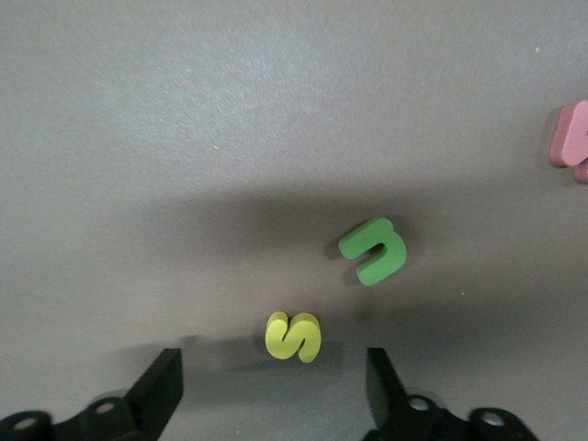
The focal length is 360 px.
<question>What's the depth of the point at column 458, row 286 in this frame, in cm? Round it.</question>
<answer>Roughly 16 cm.</answer>
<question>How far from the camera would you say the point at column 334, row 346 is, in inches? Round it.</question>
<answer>Roughly 6 in.</answer>
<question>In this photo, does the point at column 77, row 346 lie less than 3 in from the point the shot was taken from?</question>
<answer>No.</answer>
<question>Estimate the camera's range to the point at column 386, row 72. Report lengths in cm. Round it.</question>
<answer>Roughly 14 cm.</answer>
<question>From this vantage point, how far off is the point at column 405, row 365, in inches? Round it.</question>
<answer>Roughly 7 in.</answer>
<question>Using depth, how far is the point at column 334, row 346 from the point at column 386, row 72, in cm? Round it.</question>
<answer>Roughly 12 cm.</answer>
